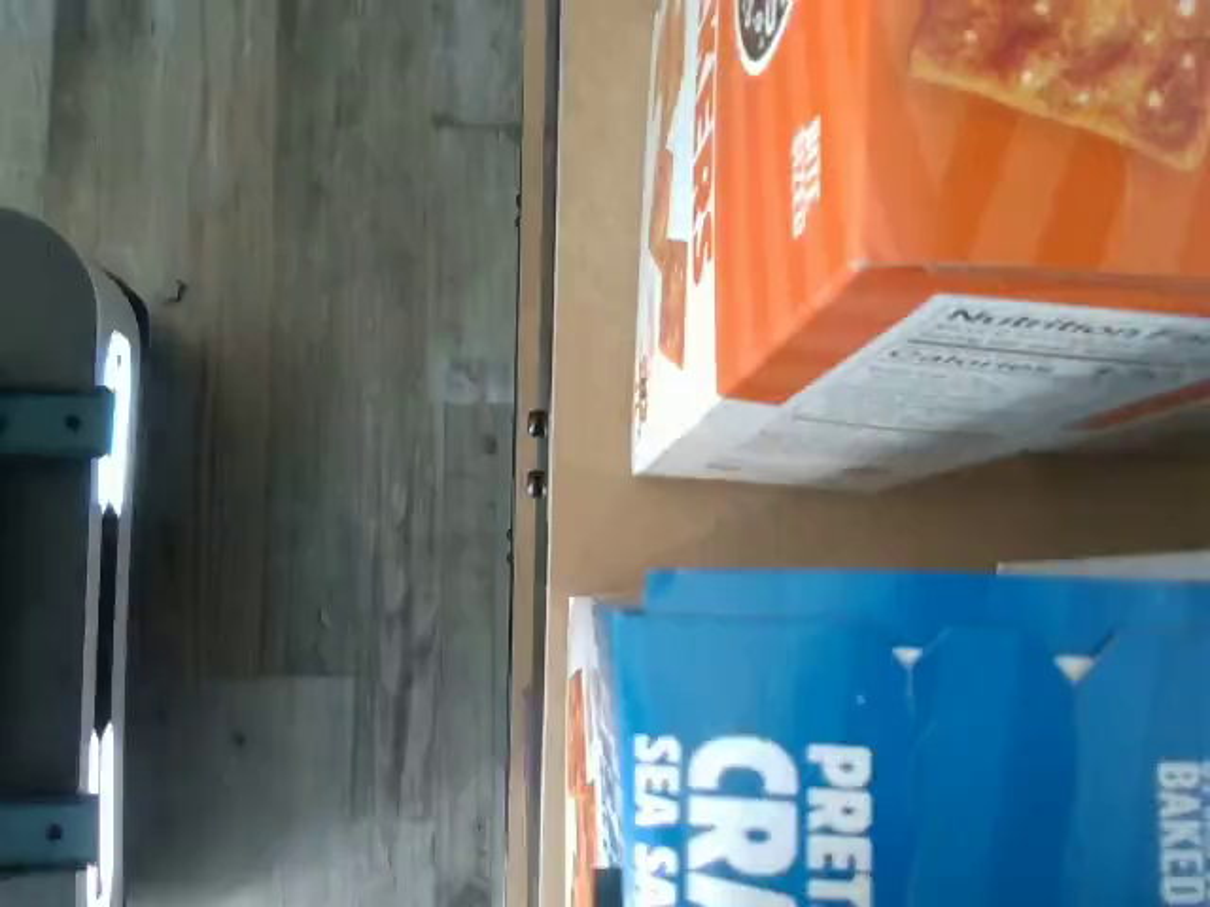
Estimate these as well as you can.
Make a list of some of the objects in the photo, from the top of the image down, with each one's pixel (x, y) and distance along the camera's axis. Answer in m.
1. orange cracker box: [887, 242]; 0.122 m
2. gray metal machine: [72, 341]; 0.693 m

